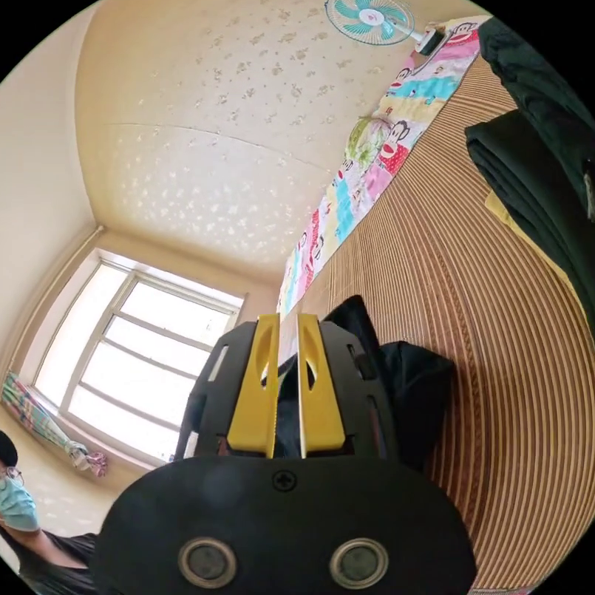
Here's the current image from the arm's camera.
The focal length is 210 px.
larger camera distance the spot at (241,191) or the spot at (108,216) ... The spot at (108,216)
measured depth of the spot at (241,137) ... 1.0 m
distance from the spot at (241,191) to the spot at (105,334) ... 1.8 m
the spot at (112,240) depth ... 1.8 m
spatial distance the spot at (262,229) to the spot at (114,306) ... 1.7 m
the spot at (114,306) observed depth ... 1.6 m
